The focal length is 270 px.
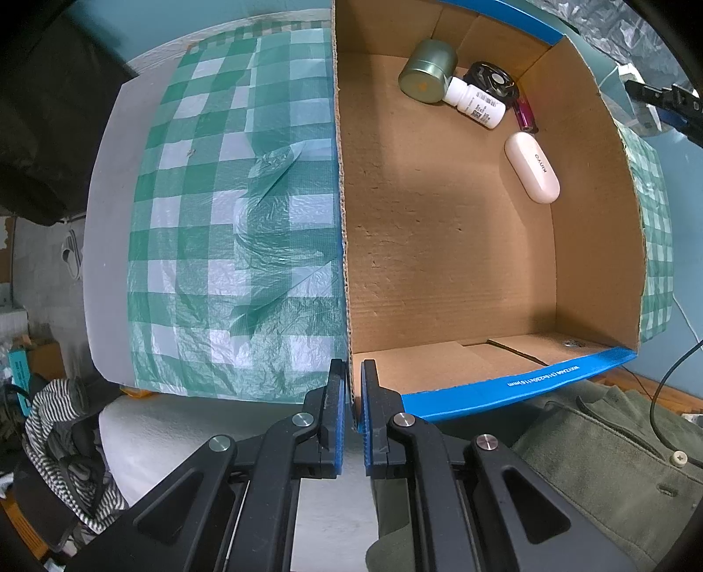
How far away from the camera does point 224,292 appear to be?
0.207m

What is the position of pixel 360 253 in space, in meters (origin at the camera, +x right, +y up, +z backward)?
(0.008, 0.033, -0.208)

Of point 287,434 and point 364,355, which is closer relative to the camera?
point 287,434

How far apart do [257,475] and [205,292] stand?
187 mm

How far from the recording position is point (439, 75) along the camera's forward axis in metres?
0.161

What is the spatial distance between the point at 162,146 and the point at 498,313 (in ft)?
1.202

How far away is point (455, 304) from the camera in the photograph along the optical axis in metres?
0.215

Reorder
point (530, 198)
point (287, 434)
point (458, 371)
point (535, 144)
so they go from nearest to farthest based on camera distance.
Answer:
point (287, 434) → point (458, 371) → point (535, 144) → point (530, 198)

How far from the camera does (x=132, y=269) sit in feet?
0.655

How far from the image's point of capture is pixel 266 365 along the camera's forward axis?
0.697 feet

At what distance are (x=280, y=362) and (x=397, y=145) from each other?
0.209 meters

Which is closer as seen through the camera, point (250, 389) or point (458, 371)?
point (458, 371)

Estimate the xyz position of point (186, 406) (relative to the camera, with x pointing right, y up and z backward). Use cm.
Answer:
(-45.4, -30.8, -60.9)

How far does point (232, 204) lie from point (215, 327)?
0.344ft

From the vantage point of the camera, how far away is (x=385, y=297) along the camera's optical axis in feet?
0.694

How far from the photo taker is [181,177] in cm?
19.7

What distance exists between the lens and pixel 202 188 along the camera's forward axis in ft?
0.655
